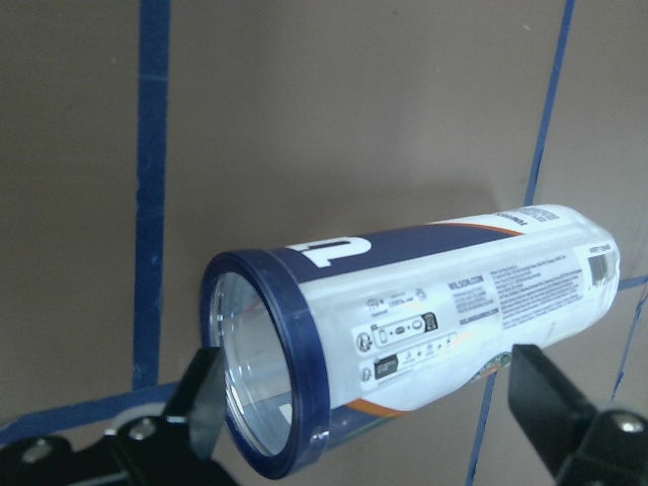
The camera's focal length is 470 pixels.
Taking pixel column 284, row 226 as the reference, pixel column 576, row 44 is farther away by 0.094 meters.
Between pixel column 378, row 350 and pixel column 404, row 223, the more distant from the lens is pixel column 404, row 223.
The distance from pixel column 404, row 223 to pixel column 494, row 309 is 0.077 meters.
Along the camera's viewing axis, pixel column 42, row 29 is 0.137 meters out.
